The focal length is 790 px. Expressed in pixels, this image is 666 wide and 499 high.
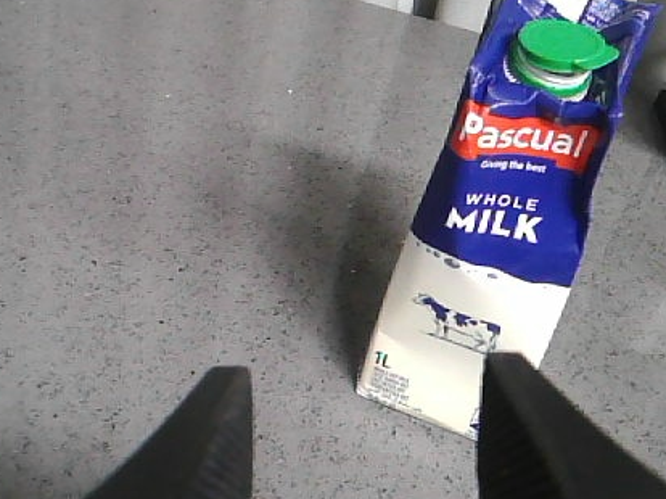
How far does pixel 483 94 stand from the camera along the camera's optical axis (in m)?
0.268

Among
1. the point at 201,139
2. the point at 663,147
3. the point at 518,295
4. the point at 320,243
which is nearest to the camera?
the point at 518,295

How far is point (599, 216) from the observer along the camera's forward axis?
52.9 centimetres

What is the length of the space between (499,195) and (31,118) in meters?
0.344

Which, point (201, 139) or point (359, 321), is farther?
point (201, 139)

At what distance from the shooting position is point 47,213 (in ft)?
1.475

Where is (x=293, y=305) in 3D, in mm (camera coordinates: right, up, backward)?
(-21, -29, -424)

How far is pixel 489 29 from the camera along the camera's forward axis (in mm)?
276

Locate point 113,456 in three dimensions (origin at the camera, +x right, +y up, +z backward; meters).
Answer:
(-0.091, -0.086, -0.345)

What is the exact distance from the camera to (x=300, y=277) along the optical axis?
1.445 feet

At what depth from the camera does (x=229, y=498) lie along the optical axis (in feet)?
0.335

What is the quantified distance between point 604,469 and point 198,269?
0.365 meters

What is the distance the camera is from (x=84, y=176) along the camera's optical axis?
0.478 m

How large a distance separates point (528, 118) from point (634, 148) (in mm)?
374

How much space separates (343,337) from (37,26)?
362 mm

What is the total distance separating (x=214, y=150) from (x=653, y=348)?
295mm

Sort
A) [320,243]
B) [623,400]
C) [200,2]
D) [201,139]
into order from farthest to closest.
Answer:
1. [200,2]
2. [201,139]
3. [320,243]
4. [623,400]

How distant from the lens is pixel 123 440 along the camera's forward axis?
13.84 inches

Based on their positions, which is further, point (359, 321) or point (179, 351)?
point (359, 321)

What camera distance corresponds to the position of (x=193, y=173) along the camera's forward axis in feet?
1.626

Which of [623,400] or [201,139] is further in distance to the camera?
[201,139]

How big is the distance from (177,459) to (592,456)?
45 millimetres

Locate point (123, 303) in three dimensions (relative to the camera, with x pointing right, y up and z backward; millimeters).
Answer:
(-105, -27, -408)
